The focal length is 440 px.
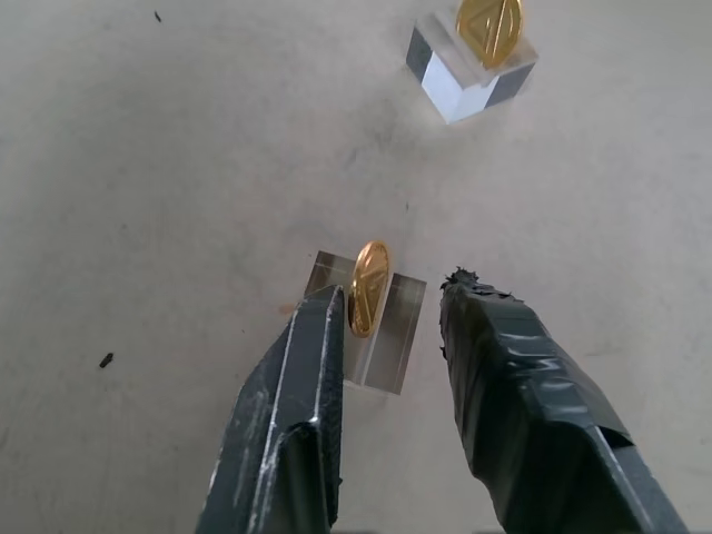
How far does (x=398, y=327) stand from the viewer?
132 millimetres

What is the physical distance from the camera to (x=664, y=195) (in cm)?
16.3

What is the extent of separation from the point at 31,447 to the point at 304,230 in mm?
95

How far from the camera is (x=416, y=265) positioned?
0.142m

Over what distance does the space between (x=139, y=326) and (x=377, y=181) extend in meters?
0.089

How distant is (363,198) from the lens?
0.492ft

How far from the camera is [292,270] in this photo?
0.454 feet

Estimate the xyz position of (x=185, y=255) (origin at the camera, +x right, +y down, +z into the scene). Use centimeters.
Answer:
(-5.1, -0.3, 13.6)

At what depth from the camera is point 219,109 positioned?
0.156m

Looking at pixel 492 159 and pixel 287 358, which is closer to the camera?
pixel 287 358

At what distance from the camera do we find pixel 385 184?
153mm

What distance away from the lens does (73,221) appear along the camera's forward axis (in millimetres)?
136

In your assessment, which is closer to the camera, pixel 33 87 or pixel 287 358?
pixel 287 358

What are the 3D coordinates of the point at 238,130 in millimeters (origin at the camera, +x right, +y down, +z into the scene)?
(-38, -48, 154)

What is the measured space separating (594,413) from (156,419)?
4.20 inches

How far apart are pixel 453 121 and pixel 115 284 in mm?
129

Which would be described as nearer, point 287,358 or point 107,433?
point 287,358

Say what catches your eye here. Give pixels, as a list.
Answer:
- small clear block [384,323]
